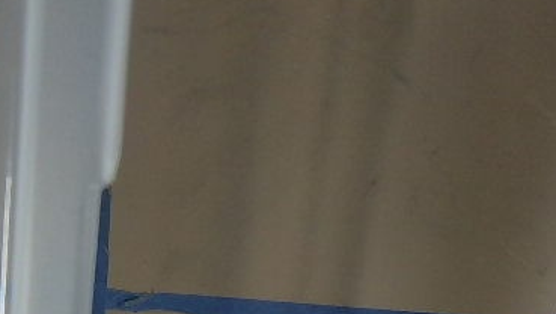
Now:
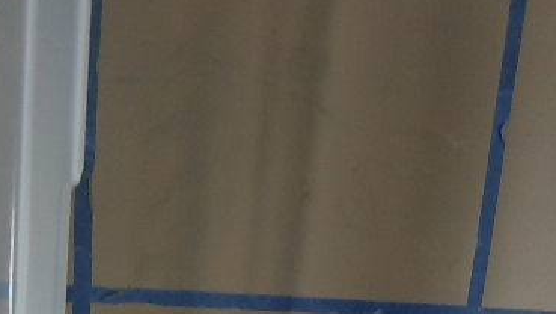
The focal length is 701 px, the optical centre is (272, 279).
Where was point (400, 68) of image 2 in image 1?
[497, 28]
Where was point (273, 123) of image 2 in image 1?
[338, 91]
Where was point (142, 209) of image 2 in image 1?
[171, 195]
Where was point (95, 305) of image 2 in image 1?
[111, 313]
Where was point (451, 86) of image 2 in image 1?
out of view
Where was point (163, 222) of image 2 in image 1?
[197, 212]
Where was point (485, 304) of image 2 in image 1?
out of view
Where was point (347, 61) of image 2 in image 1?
[433, 16]
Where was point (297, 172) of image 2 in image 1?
[364, 155]
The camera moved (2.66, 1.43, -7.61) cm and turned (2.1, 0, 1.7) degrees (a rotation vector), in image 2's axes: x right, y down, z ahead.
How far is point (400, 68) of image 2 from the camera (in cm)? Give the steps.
Same point in image 1: (497, 28)
Lens distortion: small
Without the rotation = (497, 28) rotated by (-2.1, 0, -1.7) degrees = (487, 50)
Disparity in x = 487 - 400 = 87 px
Pixels from centre = 487 - 272 = 215 px
Depth = (focal length * move right - pixels from centre * move ahead) / disparity = (701 * 2.66 - 215 * (-7.61)) / 87 = (1864.66 - (-1636.15)) / 87 = 3500.81 / 87 = 40.2 cm
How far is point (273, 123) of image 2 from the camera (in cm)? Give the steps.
Same point in image 1: (338, 91)
Lens distortion: small
Without the rotation = (338, 91) rotated by (-2.1, 0, -1.7) degrees = (332, 116)
Disparity in x = 332 - 273 = 59 px
Pixels from centre = 332 - 272 = 60 px
Depth = (focal length * move right - pixels from centre * move ahead) / disparity = (701 * 2.66 - 60 * (-7.61)) / 59 = (1864.66 - (-456.6)) / 59 = 2321.26 / 59 = 39.3 cm
